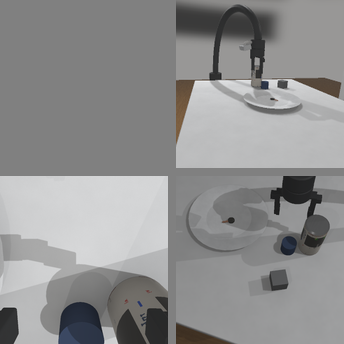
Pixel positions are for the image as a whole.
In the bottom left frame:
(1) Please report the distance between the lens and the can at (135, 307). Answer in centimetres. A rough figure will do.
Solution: 17 cm.
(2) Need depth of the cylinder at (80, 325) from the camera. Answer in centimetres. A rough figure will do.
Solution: 19 cm.
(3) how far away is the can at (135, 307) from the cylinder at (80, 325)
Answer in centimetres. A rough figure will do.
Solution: 5 cm.
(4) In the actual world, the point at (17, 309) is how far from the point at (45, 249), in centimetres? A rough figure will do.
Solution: 7 cm.
